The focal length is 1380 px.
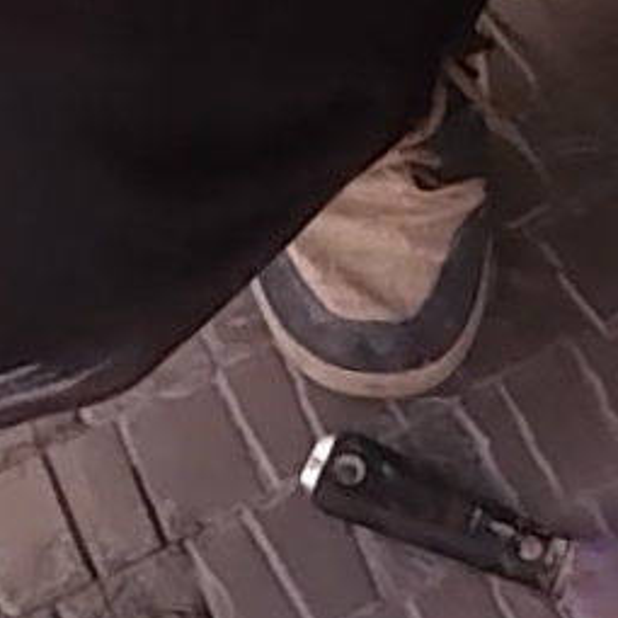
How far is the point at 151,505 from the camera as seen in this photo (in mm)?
552

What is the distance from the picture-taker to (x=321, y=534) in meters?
0.548

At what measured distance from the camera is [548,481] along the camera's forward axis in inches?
21.68

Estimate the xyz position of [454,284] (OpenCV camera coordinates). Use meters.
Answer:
(0.059, -0.010, 0.556)

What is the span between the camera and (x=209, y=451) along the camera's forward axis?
1.846 feet

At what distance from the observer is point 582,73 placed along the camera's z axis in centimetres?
65.1

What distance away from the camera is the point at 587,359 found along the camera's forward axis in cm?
57.2

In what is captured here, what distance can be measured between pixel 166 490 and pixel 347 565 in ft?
0.256

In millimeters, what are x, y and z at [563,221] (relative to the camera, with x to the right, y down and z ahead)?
(114, -39, 610)

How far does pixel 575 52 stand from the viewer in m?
0.656

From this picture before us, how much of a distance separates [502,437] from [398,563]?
0.068m

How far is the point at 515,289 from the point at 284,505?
0.137 meters

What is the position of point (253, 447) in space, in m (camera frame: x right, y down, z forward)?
(-0.022, 0.056, 0.562)

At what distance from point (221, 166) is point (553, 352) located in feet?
1.107

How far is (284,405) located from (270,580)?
71 millimetres

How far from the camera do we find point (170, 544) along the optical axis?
54.8 cm

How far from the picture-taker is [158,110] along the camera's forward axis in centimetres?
24.8

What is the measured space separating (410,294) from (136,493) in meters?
0.134
